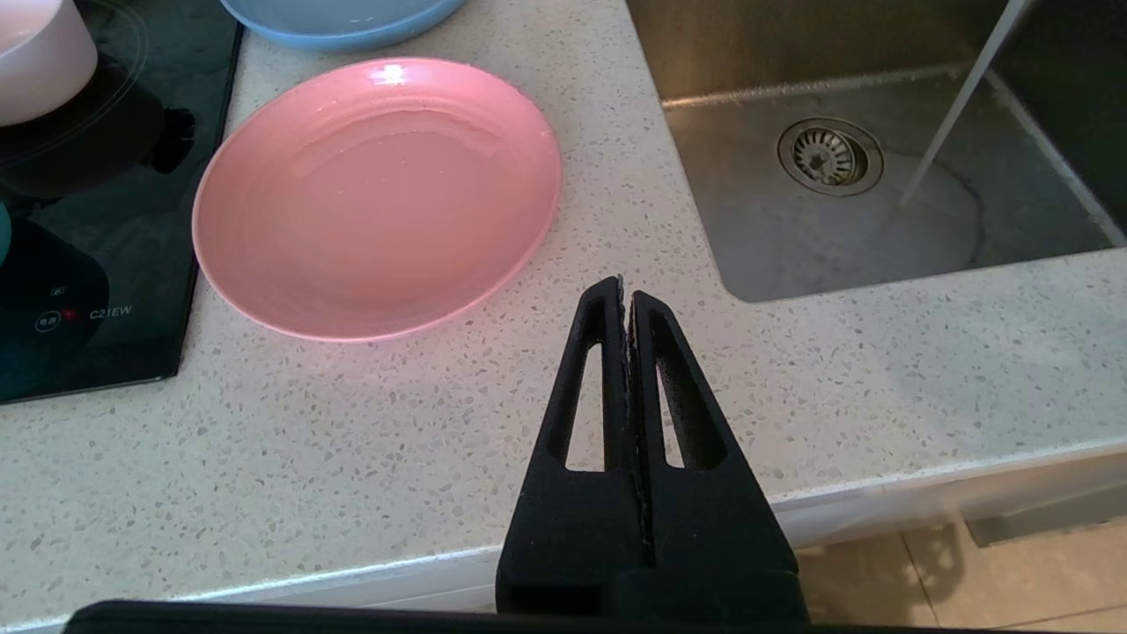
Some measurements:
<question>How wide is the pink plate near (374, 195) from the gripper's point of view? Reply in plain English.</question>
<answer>The width across the pink plate near (374, 195) works out to 204 mm.</answer>
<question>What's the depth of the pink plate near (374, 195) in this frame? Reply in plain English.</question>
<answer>From the viewpoint of this photo, the pink plate near (374, 195) is 346 mm away.</answer>
